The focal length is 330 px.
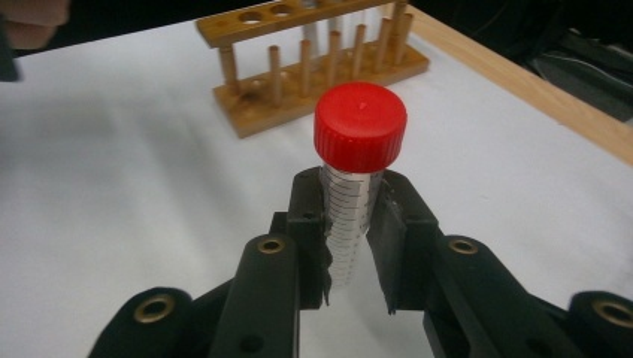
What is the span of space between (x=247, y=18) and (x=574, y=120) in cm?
37.6

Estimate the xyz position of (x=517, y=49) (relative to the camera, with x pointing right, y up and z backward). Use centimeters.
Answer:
(90.5, 57.9, -144.8)

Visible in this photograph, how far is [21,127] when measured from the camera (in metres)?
0.301

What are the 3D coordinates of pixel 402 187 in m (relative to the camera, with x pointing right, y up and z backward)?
(0.024, -0.002, -0.091)

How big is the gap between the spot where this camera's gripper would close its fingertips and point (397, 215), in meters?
0.036

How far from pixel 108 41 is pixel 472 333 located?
19.31 inches

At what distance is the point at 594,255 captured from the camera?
0.791 feet

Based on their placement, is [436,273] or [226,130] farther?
[226,130]

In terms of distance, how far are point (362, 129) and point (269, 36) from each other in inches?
16.00

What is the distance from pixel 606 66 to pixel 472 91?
5.827 ft

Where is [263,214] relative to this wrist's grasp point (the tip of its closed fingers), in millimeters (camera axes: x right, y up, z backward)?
(-50, -21, -141)

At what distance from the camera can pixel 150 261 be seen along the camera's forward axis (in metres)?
0.225

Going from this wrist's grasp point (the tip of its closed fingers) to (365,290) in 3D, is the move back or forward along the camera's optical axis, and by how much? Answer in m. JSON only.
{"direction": "forward", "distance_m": 0.107}

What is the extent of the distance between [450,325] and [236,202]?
21.3cm

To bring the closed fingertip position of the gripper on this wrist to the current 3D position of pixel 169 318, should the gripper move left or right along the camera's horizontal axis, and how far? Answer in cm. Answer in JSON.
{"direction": "left", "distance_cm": 3.4}

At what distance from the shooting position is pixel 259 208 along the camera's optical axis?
258 millimetres

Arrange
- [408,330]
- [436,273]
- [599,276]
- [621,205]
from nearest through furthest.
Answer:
[436,273], [408,330], [599,276], [621,205]

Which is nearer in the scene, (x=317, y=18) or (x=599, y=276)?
(x=599, y=276)

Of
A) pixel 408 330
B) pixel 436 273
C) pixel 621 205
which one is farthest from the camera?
pixel 621 205

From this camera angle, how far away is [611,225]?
25.8cm

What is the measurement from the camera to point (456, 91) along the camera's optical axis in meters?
0.363

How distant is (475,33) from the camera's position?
4.527ft

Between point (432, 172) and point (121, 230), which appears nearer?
point (121, 230)

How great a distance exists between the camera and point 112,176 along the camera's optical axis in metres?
0.270

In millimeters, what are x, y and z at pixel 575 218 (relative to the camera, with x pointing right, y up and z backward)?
(211, -33, -262)

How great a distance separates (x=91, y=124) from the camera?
1.010 ft

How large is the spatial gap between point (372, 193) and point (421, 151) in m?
0.238
